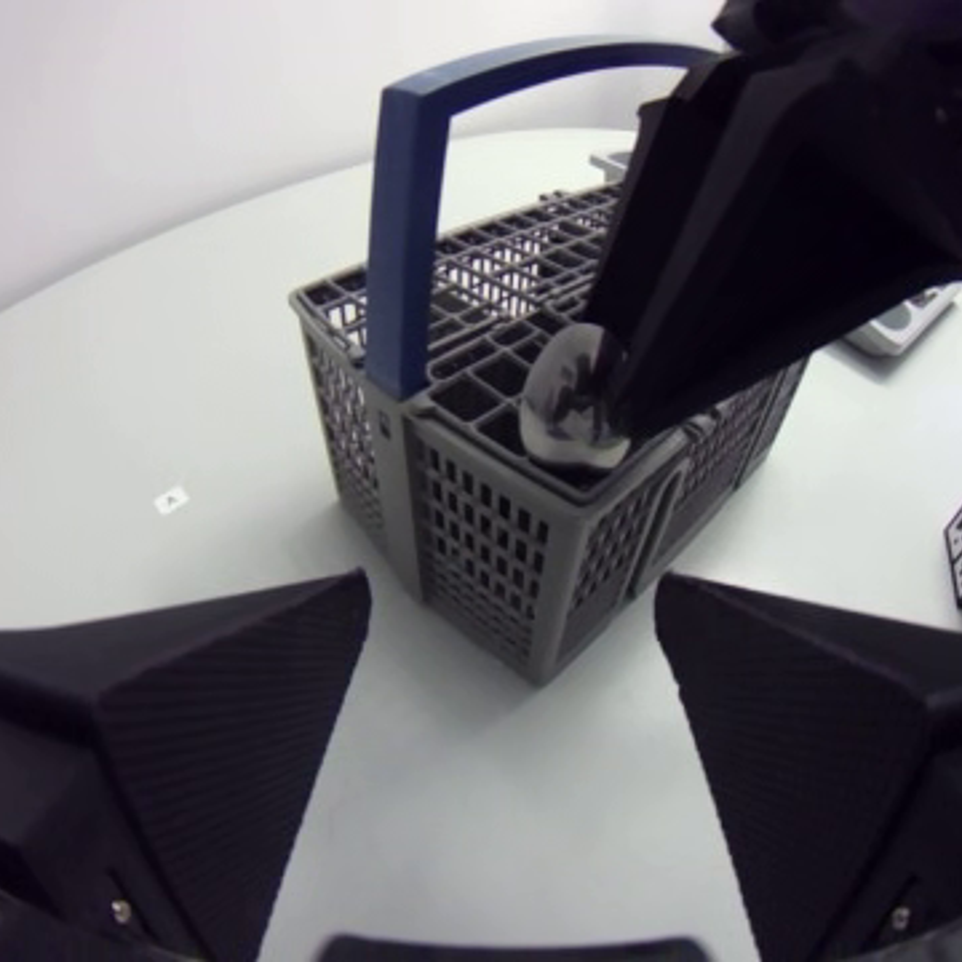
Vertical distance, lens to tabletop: 9.2 inches
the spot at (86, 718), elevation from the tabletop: 7.5 inches
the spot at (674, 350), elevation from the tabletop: 6.9 inches
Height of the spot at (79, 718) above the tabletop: 7.5 inches
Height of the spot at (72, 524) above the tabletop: 0.0 inches
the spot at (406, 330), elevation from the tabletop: 5.6 inches
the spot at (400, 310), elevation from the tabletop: 5.9 inches
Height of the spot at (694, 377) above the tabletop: 6.7 inches
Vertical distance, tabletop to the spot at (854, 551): 0.0 inches
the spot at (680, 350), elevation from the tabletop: 6.9 inches
